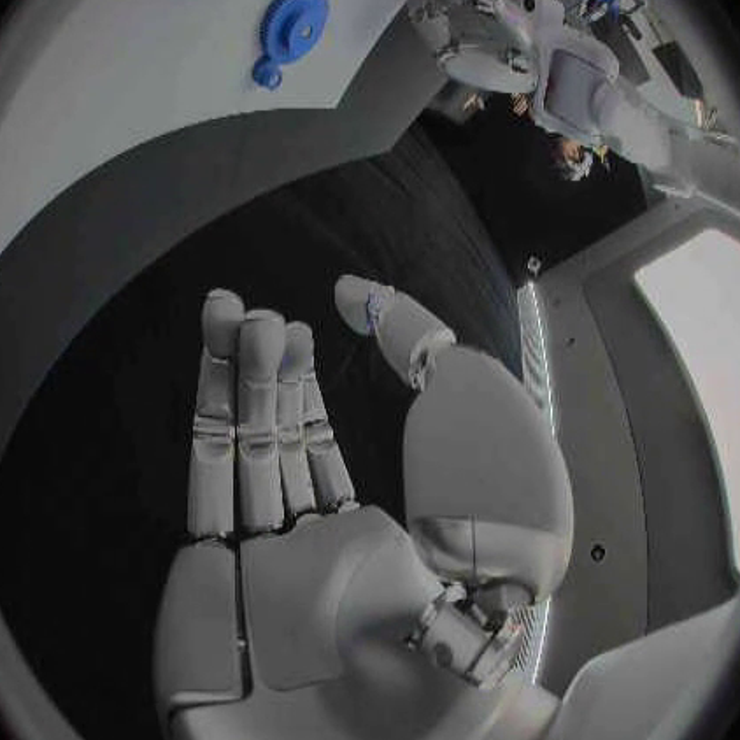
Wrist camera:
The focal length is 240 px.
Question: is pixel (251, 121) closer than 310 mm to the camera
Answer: Yes.

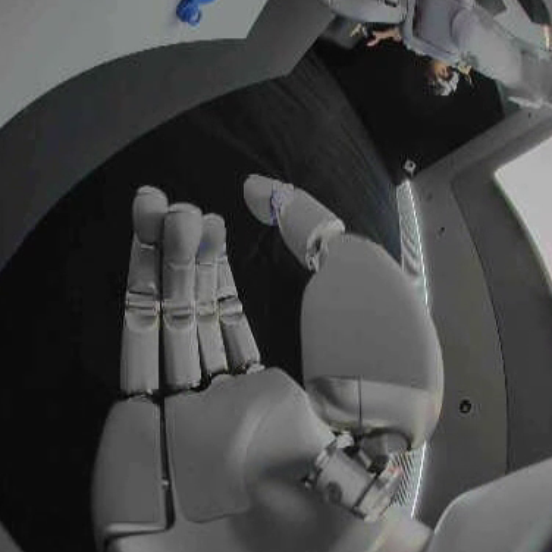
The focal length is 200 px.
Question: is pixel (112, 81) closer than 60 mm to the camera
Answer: No.

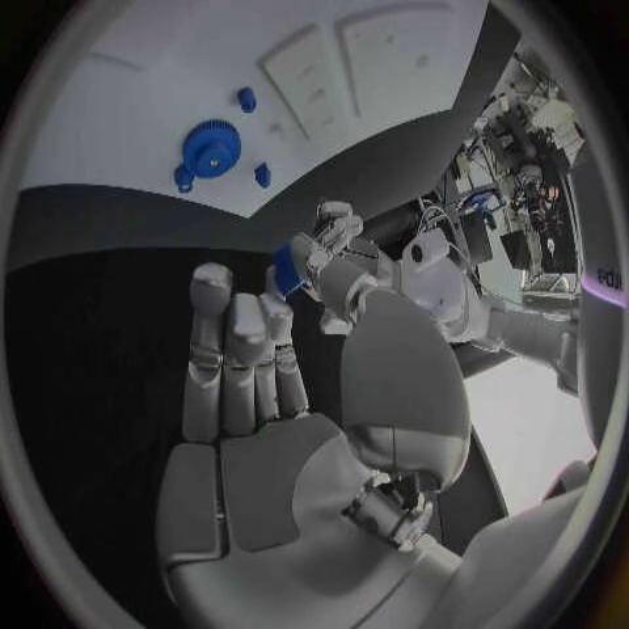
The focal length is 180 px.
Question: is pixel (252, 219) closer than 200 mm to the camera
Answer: No.

